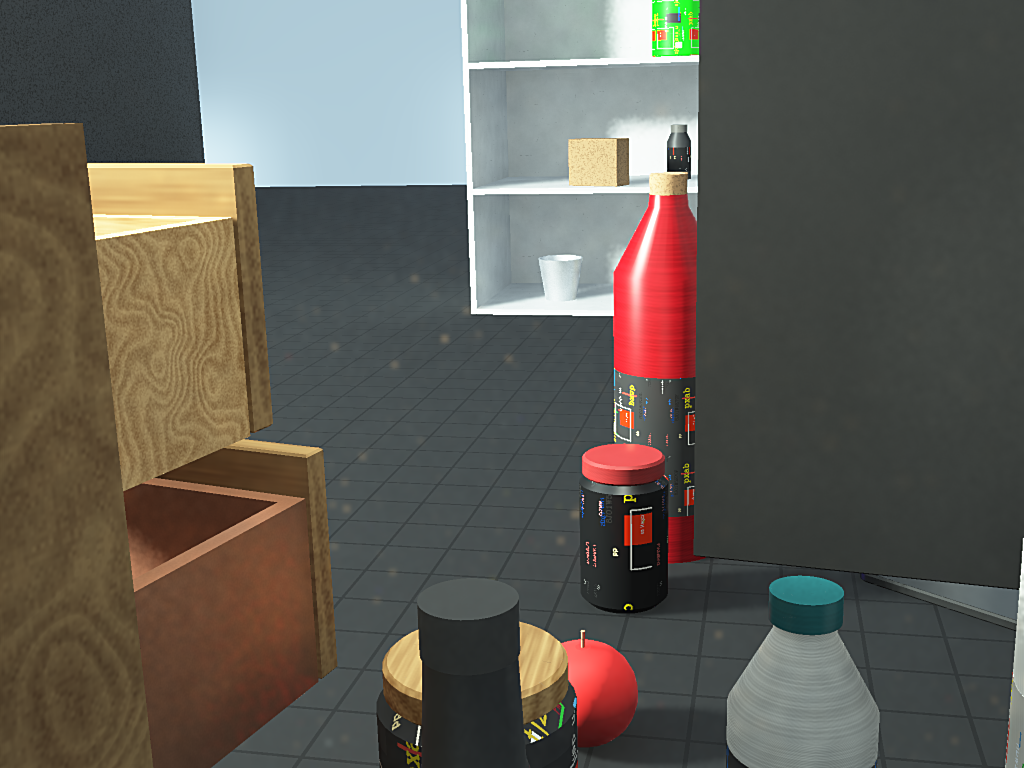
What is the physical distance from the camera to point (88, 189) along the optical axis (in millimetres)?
333

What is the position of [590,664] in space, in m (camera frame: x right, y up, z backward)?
(0.045, -0.161, -0.681)

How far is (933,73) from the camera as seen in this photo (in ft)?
1.745

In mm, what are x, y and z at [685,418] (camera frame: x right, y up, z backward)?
(137, -27, -940)

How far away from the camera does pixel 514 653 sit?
13.60 inches

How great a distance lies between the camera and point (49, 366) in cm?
32.5

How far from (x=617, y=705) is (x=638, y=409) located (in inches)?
12.55

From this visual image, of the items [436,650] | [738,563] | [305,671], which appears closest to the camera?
[436,650]

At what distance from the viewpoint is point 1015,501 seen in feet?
1.847

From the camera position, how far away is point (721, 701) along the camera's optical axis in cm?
74.7

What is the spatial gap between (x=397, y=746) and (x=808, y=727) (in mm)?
164

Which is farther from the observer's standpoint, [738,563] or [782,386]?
[738,563]

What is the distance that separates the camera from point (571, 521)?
1.069 metres

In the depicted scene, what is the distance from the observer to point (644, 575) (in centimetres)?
86.5

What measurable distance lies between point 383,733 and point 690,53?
1.762 meters

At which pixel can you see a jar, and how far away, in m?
[624, 528], 0.854 m

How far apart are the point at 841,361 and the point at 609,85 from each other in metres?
1.758

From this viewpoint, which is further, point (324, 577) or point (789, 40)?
point (789, 40)
